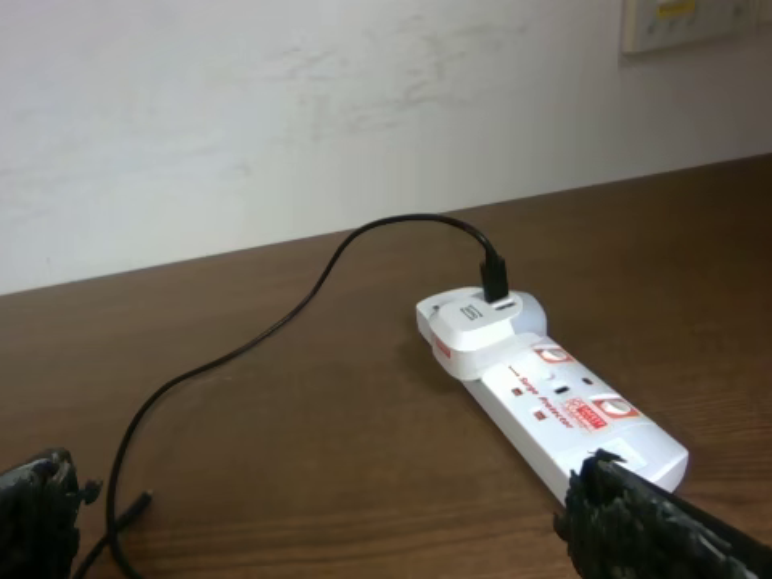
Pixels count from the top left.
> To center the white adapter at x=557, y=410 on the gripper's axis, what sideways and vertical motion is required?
12.6 centimeters right / 11.2 centimeters down
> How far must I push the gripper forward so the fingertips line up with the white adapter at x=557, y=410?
16.5 centimeters
